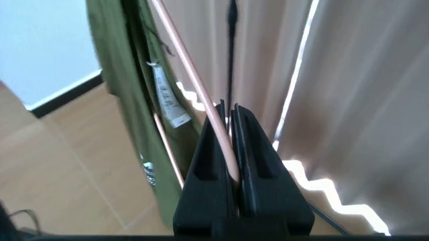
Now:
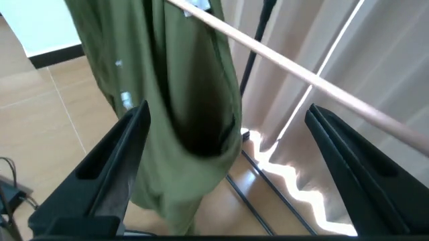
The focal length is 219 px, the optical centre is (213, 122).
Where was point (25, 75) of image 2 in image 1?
[28, 128]
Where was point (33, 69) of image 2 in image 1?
[35, 120]
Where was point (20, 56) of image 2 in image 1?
[20, 111]
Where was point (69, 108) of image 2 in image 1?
[76, 150]
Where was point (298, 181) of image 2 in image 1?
[306, 172]
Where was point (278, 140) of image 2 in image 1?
[276, 137]
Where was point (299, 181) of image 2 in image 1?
[307, 172]
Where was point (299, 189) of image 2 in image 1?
[309, 179]
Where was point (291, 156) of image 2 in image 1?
[293, 150]
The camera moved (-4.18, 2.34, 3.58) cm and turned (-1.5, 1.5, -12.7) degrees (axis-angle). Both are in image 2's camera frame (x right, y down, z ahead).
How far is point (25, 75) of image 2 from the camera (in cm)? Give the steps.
Same point in image 1: (28, 128)
Lens distortion: small
With the camera's turn undone = (28, 128) rotated by (1.5, -1.5, 12.7) degrees = (22, 80)
Parallax in y = 80 - 75 = 5 px, too small to triangulate
Depth by eye ≈ 140.2 cm
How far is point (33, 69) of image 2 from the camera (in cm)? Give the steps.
Same point in image 1: (35, 120)
Lens distortion: small
With the camera's turn undone = (35, 120) rotated by (1.5, -1.5, 12.7) degrees = (30, 73)
Parallax in y = 73 - 69 = 4 px, too small to triangulate
Depth by eye ≈ 143.7 cm
